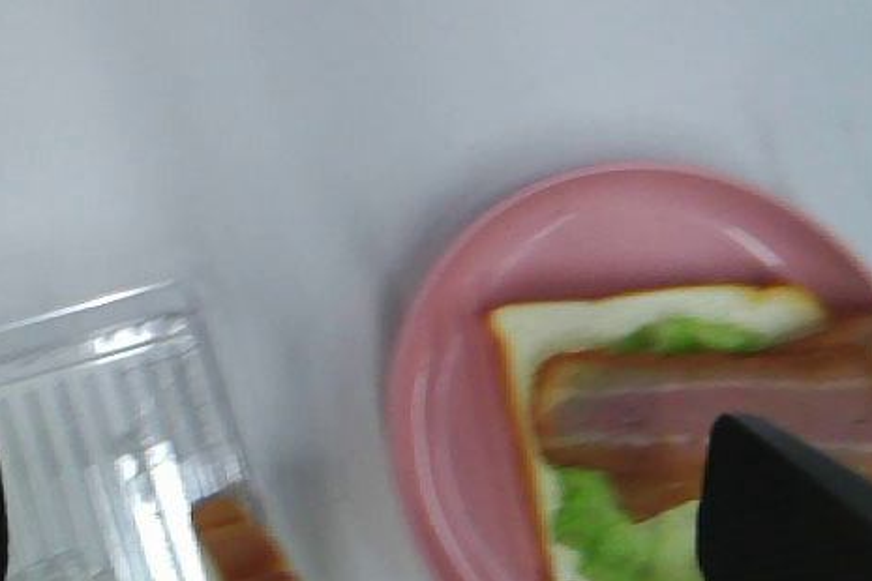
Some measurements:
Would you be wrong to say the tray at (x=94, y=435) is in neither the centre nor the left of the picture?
Yes.
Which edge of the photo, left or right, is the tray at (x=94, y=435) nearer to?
Left.
